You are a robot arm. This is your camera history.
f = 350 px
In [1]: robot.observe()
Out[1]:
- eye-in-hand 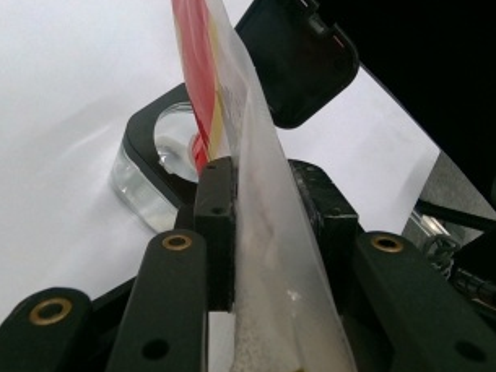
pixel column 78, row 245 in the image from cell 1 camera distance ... 243 mm
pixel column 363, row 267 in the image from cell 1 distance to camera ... 74 mm
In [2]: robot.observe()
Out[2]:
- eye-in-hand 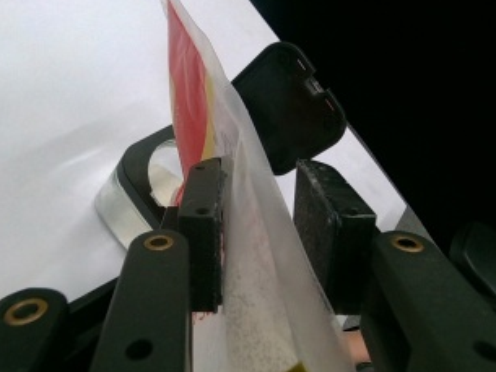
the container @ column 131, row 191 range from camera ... 210 mm
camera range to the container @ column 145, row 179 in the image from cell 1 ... 214 mm
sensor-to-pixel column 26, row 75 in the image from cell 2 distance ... 272 mm
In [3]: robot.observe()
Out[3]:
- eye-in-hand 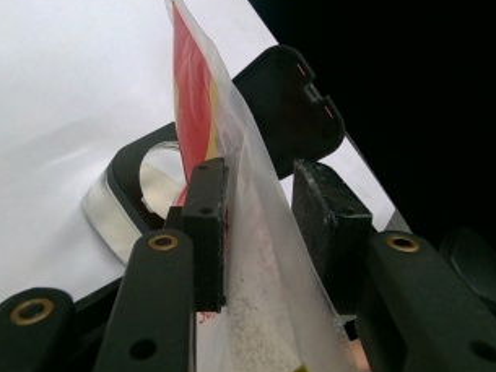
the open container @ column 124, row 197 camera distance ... 200 mm
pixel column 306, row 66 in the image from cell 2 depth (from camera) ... 211 mm
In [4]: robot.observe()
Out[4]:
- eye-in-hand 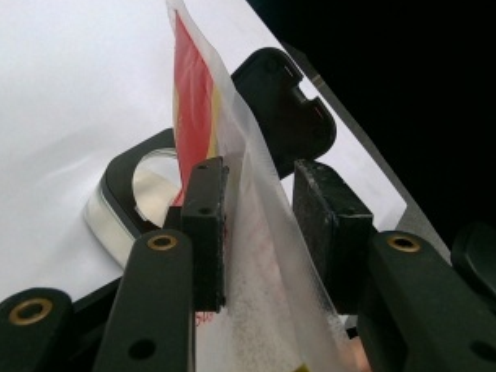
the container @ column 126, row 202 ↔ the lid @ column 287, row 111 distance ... 109 mm
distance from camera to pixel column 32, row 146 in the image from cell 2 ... 256 mm
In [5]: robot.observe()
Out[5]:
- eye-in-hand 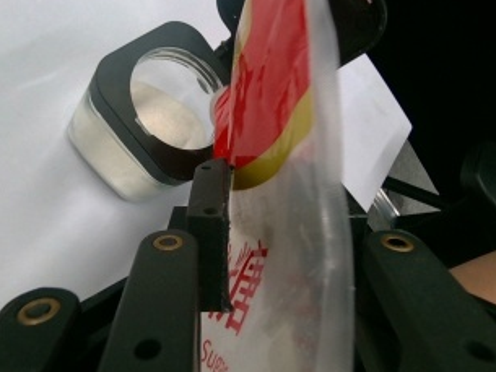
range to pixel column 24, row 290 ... 194 mm
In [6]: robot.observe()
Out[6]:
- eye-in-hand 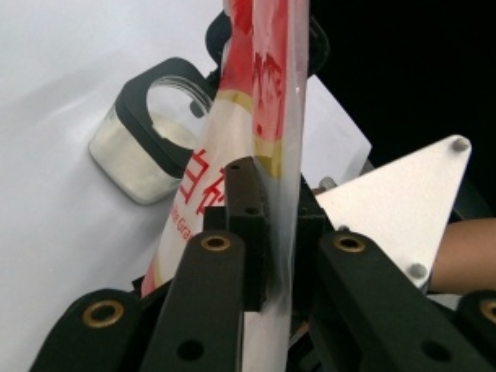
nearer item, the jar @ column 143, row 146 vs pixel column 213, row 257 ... Pixel column 213, row 257
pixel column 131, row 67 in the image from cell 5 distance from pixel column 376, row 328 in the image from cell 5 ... 153 mm
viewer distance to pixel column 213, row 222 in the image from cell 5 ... 79 mm
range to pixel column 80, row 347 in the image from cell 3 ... 62 mm
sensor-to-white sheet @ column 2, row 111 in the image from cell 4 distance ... 255 mm
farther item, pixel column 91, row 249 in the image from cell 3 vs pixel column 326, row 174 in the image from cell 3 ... Pixel column 91, row 249 in the image from cell 3
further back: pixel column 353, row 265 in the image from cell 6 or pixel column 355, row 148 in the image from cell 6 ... Pixel column 355, row 148 in the image from cell 6
